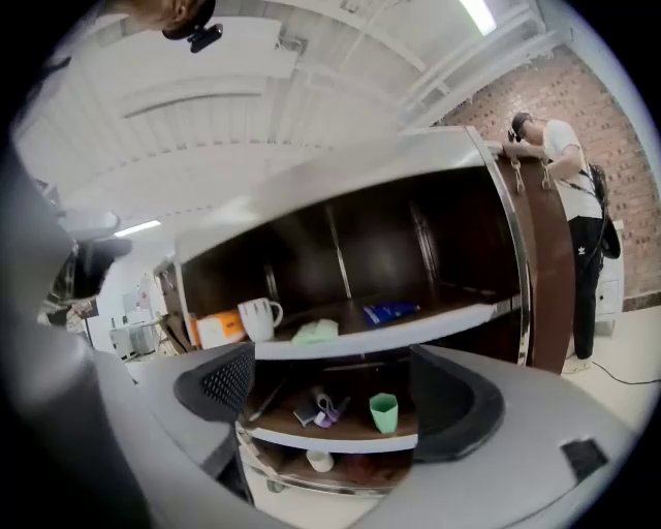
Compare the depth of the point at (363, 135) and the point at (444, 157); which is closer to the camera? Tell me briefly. Going with the point at (444, 157).
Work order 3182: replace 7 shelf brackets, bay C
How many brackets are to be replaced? 7 brackets
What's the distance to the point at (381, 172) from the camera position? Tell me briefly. About 20.4 centimeters.
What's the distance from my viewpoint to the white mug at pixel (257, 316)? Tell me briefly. Depth: 32.7 centimeters.
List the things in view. Shelves, mugs, green cup, blue packet, people, gripper
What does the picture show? A wide-angle view from a gripper facing dark shelves that hold a few small items, with a person in a white T-shirt standing to the right.
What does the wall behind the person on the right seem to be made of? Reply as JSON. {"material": "brick"}
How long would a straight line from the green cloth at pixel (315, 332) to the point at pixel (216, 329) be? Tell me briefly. Estimated: 24.1 centimeters.
